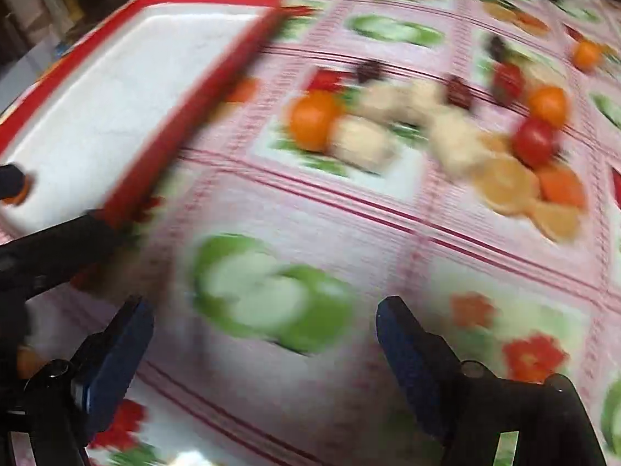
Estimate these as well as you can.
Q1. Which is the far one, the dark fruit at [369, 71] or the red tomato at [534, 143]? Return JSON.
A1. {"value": "dark fruit"}

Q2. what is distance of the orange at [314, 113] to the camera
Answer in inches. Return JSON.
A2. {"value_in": 6.8}

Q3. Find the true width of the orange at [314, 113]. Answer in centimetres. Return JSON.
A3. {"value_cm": 2.5}

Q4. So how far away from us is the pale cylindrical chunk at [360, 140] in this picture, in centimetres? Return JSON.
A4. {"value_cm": 16.7}

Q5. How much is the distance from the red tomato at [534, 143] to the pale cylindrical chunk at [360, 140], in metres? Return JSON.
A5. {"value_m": 0.108}

